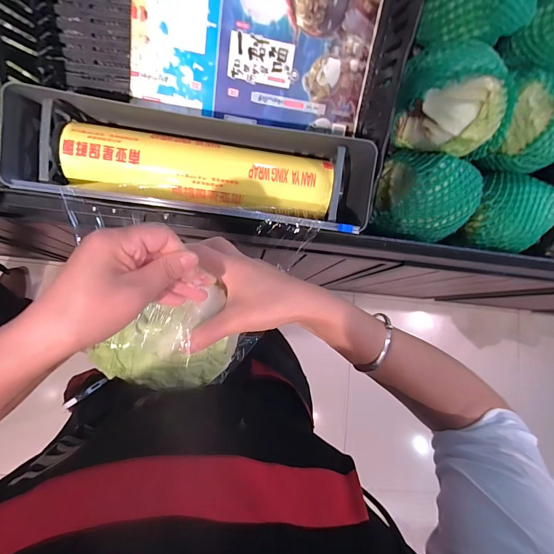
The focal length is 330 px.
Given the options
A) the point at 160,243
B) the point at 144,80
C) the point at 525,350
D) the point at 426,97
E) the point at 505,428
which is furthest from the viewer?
the point at 525,350

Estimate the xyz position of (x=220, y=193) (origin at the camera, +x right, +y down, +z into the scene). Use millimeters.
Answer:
(-79, -117, 456)

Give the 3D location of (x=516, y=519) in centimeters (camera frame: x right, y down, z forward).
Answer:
(16.5, 16.6, 22.3)

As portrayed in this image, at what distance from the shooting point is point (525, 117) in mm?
462

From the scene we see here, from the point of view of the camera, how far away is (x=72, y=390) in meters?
0.47

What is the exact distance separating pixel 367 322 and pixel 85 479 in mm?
251

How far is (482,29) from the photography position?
1.360ft

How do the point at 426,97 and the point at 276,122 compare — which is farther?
the point at 276,122

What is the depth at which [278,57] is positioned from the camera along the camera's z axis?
0.51 meters

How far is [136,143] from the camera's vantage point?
17.06 inches

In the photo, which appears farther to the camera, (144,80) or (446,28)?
(144,80)

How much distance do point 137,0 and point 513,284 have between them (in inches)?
45.41

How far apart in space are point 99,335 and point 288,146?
1.316ft

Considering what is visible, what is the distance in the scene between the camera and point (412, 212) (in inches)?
18.46

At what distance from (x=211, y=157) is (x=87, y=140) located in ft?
0.52

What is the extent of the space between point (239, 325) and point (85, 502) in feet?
0.52

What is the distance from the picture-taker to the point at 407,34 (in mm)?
429

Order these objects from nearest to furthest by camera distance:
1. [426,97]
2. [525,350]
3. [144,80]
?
[426,97], [144,80], [525,350]

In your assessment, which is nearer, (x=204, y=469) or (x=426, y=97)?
(x=204, y=469)

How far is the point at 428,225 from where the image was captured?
47.8 centimetres

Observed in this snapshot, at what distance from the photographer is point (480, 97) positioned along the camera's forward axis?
15.88 inches

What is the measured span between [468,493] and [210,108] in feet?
1.88

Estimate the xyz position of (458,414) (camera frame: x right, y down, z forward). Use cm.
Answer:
(16.5, 12.5, 29.6)
